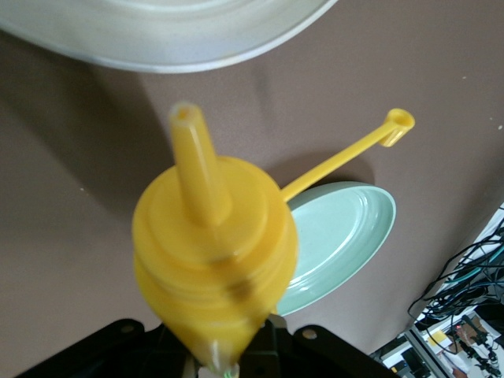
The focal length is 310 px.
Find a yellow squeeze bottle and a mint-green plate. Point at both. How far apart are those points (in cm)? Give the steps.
Yellow squeeze bottle: pixel (216, 239), depth ~ 8.4 cm
Mint-green plate: pixel (343, 220), depth ~ 32.2 cm
Gap in the image plane ~ 10.7 cm
Depth gap = 32.2 - 8.4 = 23.8 cm
Total distance = sqrt(gap in the image plane**2 + depth gap**2) = sqrt(10.7**2 + 23.8**2) = 26.1 cm
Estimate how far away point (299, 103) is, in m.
0.202
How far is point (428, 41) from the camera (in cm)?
21.7
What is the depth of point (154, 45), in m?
0.124
